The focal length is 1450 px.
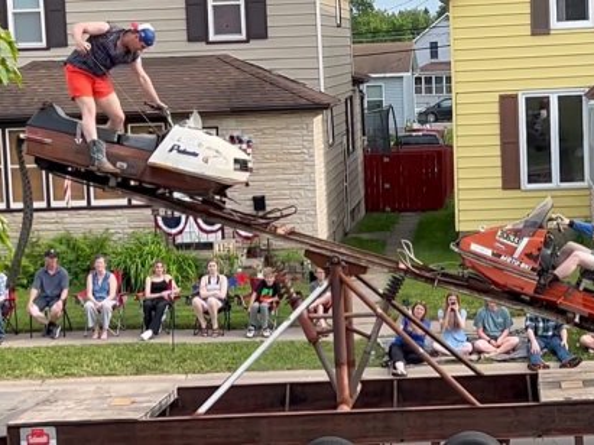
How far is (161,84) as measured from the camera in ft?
86.3

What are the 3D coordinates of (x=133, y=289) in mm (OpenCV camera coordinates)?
(-2641, 1087, 23619)

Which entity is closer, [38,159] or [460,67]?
[38,159]

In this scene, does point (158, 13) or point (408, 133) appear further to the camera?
point (408, 133)

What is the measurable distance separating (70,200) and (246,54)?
4.39 metres

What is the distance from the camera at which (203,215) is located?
11.7 metres

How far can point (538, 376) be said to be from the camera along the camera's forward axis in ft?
40.9

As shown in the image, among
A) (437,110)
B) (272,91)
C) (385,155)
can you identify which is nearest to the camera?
(272,91)

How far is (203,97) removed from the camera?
25606 mm

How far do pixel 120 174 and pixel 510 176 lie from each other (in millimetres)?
16672

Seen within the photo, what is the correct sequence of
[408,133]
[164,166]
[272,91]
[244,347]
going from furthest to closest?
[408,133] > [272,91] > [244,347] > [164,166]

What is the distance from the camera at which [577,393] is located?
11.5 meters

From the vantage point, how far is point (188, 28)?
27.3 m

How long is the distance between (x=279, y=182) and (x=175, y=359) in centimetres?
742

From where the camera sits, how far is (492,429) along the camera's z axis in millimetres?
11172

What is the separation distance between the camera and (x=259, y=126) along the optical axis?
2580cm

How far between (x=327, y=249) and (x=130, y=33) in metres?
2.34

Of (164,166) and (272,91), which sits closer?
(164,166)

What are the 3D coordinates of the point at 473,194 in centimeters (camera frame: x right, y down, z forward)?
(330, -53, 2716)

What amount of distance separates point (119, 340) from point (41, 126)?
9.72 m

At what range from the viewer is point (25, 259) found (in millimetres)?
24440

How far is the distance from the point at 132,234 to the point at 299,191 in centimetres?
309

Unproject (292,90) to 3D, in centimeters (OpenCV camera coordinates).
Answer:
(-8, -236, 2592)
